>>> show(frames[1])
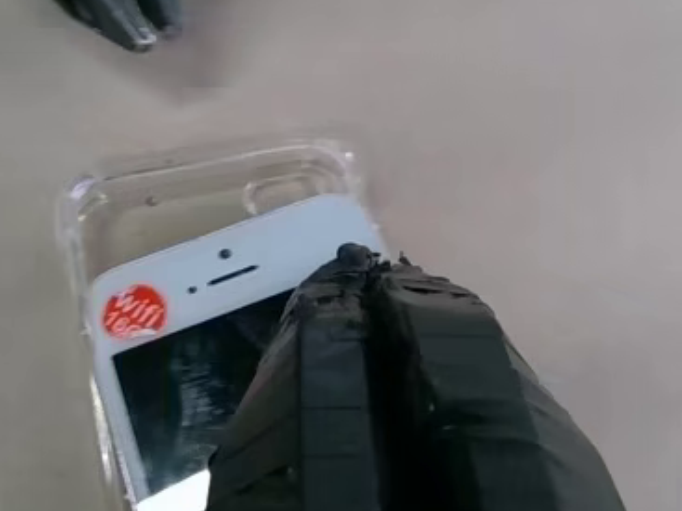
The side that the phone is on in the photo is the left.
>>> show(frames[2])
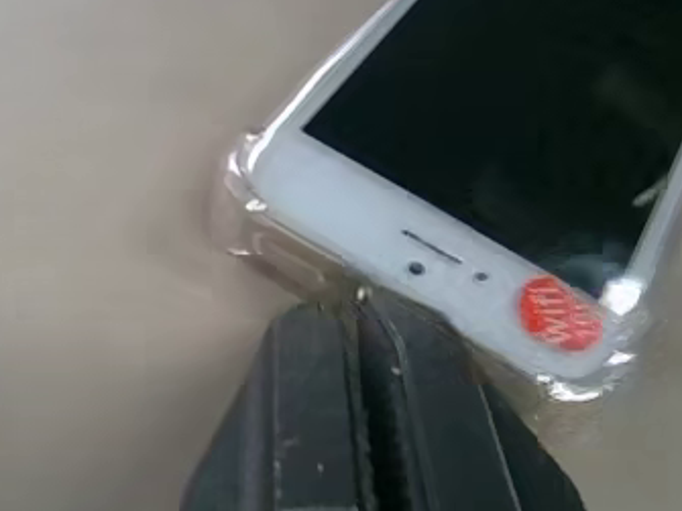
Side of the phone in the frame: right.
